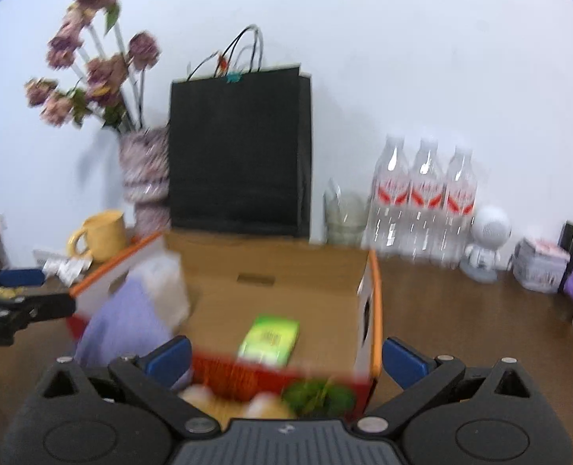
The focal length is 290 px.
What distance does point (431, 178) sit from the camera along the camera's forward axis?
18.25 inches

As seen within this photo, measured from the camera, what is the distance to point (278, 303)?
1.291ft

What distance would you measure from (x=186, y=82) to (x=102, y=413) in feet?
1.789

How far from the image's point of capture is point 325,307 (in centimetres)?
38.3

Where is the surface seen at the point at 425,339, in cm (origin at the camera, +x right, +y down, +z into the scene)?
(17.3, 12.8, 31.8)

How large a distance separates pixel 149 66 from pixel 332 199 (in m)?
0.425

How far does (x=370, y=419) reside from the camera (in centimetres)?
5.3

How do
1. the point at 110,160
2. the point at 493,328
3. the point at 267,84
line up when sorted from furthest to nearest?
the point at 110,160
the point at 267,84
the point at 493,328

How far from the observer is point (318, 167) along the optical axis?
1.852ft

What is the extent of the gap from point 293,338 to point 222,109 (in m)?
0.385

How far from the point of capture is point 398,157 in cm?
47.8

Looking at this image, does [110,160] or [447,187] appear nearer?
[447,187]

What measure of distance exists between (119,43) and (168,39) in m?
0.177

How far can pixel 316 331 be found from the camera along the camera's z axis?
0.339 meters

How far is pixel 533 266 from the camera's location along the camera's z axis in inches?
16.30

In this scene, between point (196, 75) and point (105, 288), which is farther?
point (196, 75)

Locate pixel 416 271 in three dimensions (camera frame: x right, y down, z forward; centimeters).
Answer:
(23.2, 6.6, 48.5)
